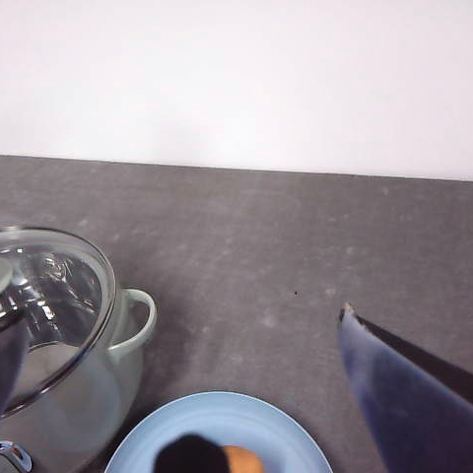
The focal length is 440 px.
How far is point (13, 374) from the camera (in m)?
0.118
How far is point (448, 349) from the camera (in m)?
0.465
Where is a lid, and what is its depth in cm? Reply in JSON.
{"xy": [47, 297], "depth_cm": 50.3}
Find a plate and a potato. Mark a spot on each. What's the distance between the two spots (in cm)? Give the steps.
Plate: at (158, 443), depth ≈ 41.8 cm
Potato: at (241, 459), depth ≈ 35.4 cm
Difference in the image plane ≈ 7.2 cm
Depth difference = 41.8 - 35.4 = 6.4 cm
Straight-line distance = √(difference in the image plane² + depth difference²) = √(7.2² + 6.4²) = 9.6 cm
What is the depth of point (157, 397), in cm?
46.7
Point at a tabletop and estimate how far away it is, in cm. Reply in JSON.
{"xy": [276, 255], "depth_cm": 61.4}
